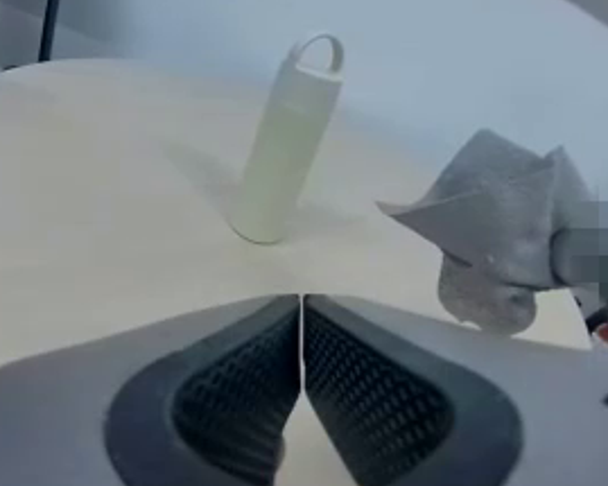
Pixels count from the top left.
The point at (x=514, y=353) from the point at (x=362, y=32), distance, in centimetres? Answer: Approx. 92.8 centimeters.
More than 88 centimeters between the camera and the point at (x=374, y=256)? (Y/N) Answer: N.
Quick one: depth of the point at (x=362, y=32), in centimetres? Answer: Approx. 79.0 centimeters.
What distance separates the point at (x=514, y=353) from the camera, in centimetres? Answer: Approx. 8.0 centimeters.
